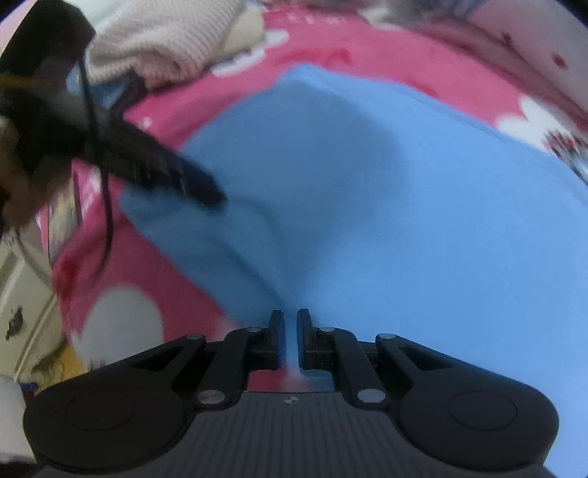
<question>Which is closest to the camera between the spot at (x=448, y=56) and the spot at (x=482, y=132)?</question>
<answer>the spot at (x=482, y=132)</answer>
<question>Which is closest to the camera between the spot at (x=246, y=64) and the spot at (x=498, y=102)?</question>
<answer>the spot at (x=498, y=102)</answer>
<question>Which is closest to the camera between the spot at (x=171, y=404) and the spot at (x=363, y=250)?</question>
<answer>the spot at (x=171, y=404)</answer>
